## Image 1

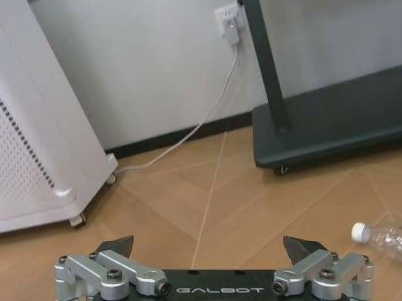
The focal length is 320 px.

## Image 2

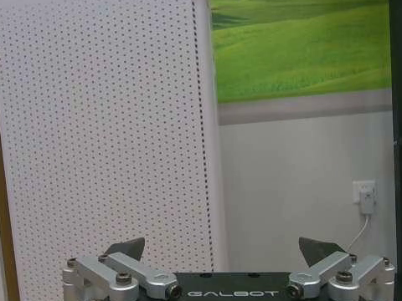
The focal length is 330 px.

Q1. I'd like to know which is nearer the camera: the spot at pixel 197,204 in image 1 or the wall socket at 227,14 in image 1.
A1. the spot at pixel 197,204 in image 1

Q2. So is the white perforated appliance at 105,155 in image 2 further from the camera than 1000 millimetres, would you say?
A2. no

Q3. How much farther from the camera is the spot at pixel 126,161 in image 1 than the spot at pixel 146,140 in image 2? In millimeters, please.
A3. 561 millimetres

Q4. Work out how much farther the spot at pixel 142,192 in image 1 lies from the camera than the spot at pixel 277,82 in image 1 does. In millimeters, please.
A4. 214 millimetres

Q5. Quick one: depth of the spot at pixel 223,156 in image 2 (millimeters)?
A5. 1303 millimetres

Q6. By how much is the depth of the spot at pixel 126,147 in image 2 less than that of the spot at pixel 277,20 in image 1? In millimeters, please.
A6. 269 millimetres

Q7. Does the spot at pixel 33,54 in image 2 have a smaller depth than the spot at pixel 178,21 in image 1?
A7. yes

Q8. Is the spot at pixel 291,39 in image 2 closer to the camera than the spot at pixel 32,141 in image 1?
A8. no

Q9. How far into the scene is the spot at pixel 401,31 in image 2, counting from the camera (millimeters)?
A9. 1085 millimetres

